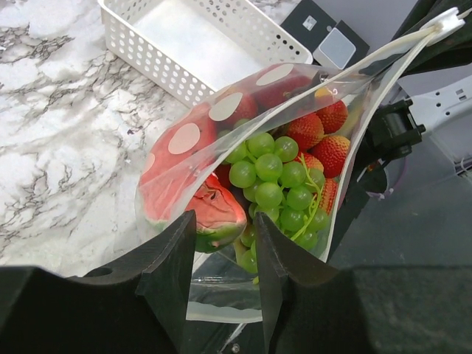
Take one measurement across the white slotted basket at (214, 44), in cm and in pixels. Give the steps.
Physical size ≈ 32.8 cm
Edges: (114, 53), (310, 53)
Size in the image = 310 - 114 = 196 px
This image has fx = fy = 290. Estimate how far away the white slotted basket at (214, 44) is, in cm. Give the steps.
Depth = focal length · physical size / size in the image = 290 · 32.8 / 196 = 48.5 cm
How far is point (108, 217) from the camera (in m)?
0.37
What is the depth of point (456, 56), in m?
0.17
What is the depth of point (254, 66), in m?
0.55
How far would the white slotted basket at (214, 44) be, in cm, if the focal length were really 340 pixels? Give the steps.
Depth = focal length · physical size / size in the image = 340 · 32.8 / 196 = 56.9 cm
